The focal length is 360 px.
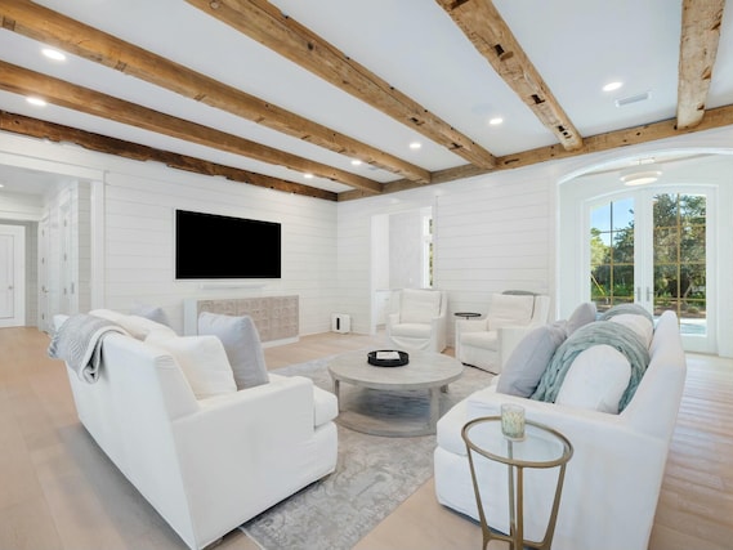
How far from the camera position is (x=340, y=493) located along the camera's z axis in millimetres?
1864

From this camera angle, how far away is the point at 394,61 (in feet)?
8.89

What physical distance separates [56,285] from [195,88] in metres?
5.02

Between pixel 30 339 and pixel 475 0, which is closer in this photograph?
pixel 475 0

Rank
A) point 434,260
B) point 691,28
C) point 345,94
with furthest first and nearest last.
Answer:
point 434,260 → point 345,94 → point 691,28

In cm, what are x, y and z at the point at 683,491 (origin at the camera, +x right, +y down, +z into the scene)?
(167, 114, 189)

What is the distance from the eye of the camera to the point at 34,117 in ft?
12.1

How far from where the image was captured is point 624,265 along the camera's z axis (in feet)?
18.1

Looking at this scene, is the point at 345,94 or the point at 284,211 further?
the point at 284,211

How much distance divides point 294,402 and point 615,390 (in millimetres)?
1419

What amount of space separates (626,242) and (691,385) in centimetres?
254

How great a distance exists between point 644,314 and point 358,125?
3.12 meters

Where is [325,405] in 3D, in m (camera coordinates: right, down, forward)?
(-0.22, 0.71, 1.98)

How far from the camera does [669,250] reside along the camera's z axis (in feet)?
17.1

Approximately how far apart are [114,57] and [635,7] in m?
3.34

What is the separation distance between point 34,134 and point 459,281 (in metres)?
5.32

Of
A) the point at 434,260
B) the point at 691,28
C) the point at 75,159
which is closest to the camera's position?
the point at 691,28

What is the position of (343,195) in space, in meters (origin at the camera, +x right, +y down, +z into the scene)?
(-0.44, -1.53, 6.93)

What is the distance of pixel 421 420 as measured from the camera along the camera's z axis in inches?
109

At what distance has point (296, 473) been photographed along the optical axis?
1816mm

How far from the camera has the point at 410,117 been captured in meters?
3.41

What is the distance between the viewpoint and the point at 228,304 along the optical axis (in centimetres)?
509

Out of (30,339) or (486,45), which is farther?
(30,339)
